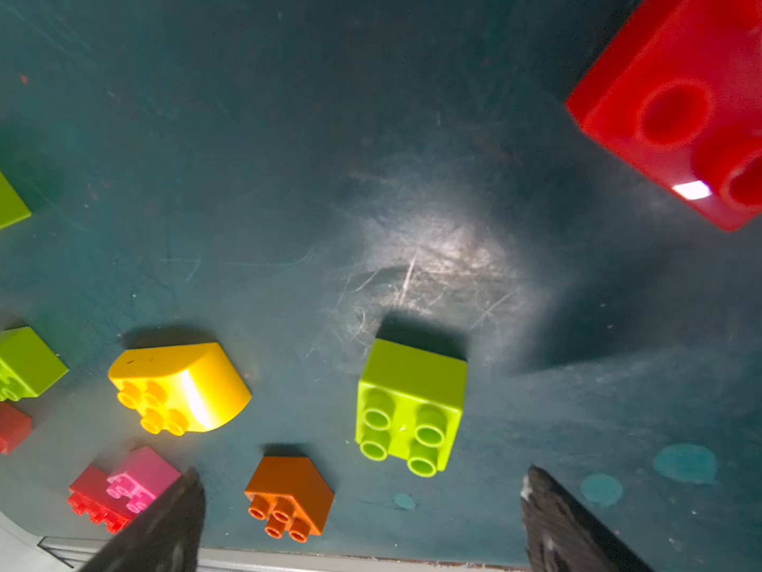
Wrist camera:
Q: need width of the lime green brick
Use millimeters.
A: 31mm
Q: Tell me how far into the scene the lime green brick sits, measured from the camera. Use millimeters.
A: 107mm
